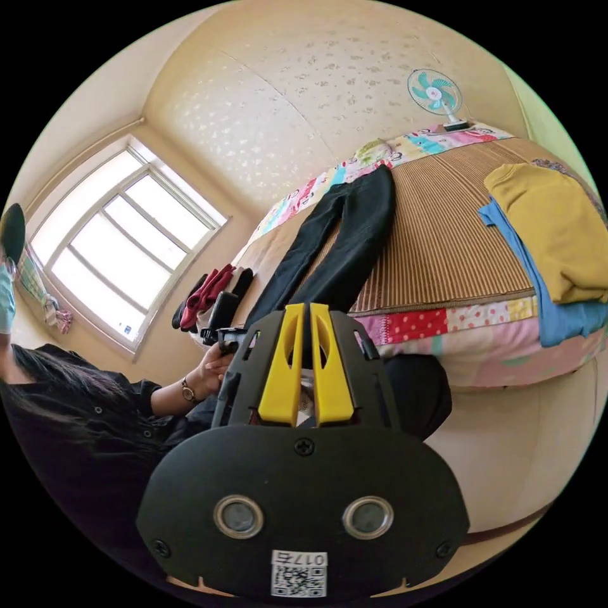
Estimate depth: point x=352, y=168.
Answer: Estimated at 1.01 m.
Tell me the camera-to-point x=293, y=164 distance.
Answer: Its depth is about 1.39 m.
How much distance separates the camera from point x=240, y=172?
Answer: I'd say 1.59 m.
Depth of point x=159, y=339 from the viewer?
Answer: The camera is 1.41 m from point x=159, y=339.
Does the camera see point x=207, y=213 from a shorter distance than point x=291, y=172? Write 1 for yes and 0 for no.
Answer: 0
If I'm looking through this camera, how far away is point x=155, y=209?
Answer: Somewhere near 1.46 m.
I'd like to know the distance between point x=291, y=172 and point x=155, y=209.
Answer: About 1.64 m.
